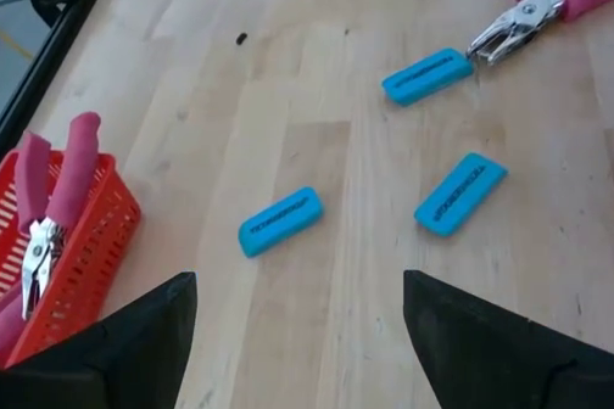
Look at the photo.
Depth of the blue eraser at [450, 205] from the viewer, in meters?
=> It's about 0.213 meters away.
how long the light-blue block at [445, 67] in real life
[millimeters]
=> 54 millimeters or so.
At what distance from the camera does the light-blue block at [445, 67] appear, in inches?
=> Around 10.0 inches.
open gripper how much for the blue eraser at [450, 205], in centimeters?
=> That'd be about 2.2 centimeters.
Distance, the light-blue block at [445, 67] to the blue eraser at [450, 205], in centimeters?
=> That's roughly 10.2 centimeters.
